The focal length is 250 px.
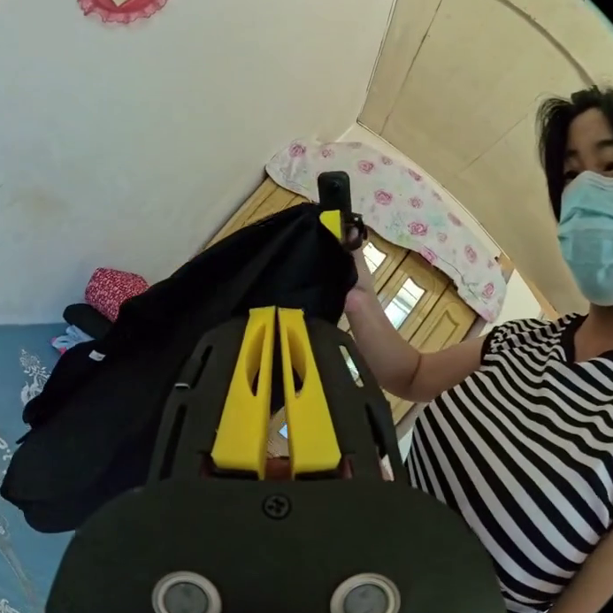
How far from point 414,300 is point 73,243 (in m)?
1.67

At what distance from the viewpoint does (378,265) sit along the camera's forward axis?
142.1cm

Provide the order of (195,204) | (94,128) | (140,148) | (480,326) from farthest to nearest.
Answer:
(480,326) > (195,204) > (140,148) > (94,128)

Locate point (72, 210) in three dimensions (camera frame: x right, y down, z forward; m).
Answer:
(-0.708, -0.313, 0.511)

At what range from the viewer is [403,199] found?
4.311ft

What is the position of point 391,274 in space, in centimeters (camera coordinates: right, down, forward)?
(50.4, -19.0, 142.3)

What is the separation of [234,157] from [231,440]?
1.30 m

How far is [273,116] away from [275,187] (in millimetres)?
482

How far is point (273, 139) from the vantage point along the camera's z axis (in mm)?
1200

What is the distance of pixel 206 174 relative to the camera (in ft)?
3.23

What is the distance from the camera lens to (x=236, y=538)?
0.04 metres

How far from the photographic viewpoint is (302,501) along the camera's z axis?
46 mm

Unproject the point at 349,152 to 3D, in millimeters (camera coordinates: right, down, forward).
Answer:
(274, -909, 1308)

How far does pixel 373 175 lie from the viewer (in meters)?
1.31

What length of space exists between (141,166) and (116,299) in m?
0.48

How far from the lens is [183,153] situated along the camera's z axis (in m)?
0.78

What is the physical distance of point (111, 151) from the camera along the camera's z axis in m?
0.51

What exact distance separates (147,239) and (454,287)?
1703 mm

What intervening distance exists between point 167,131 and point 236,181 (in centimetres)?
61.3

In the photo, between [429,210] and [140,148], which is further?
[429,210]

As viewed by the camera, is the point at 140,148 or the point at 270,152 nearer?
the point at 140,148

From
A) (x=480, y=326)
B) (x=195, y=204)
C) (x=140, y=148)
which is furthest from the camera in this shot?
(x=480, y=326)

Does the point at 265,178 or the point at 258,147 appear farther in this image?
the point at 265,178
